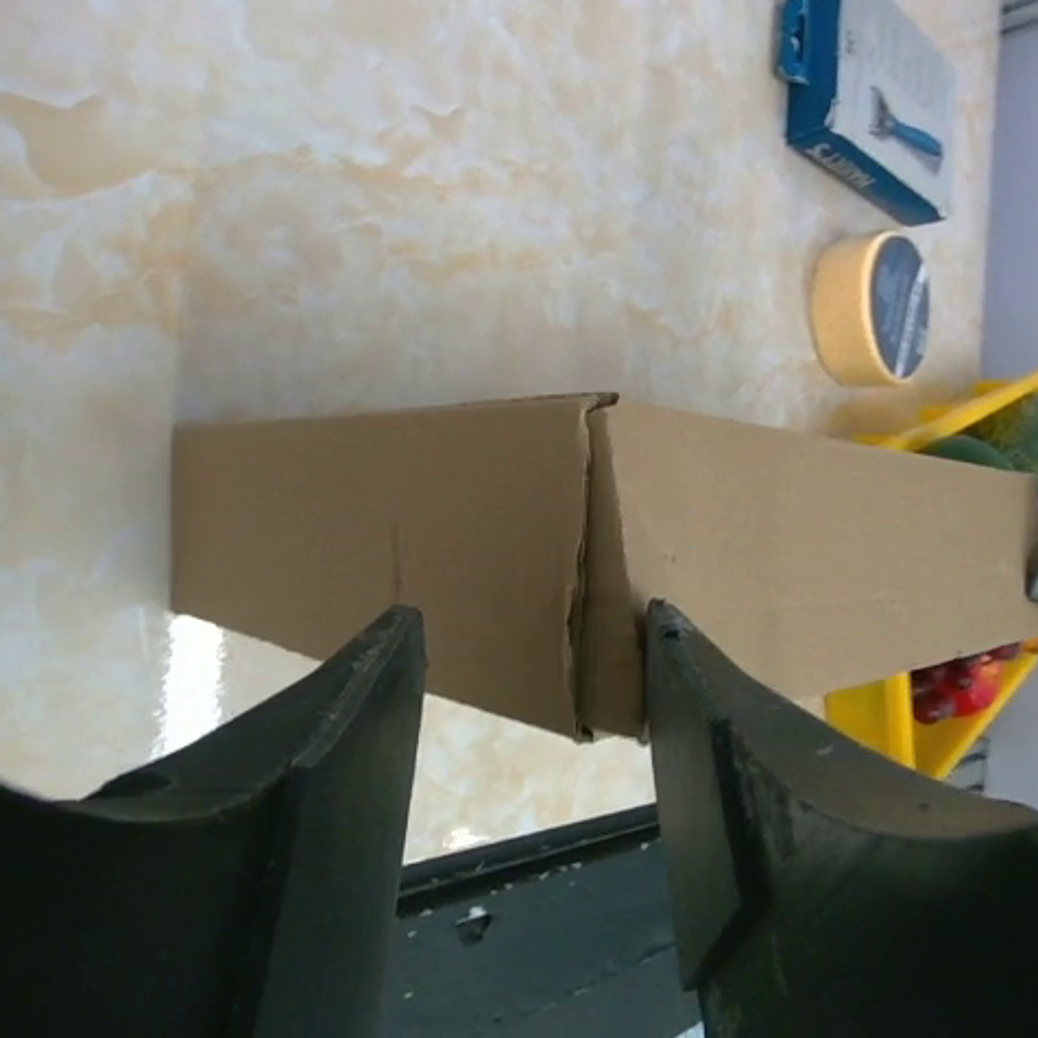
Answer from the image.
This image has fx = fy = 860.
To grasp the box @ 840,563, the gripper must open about 5.7cm.
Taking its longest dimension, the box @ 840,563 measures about 29.2cm.
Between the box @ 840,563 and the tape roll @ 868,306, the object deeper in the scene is the tape roll.
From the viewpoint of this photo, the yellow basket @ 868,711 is 56.9cm away.
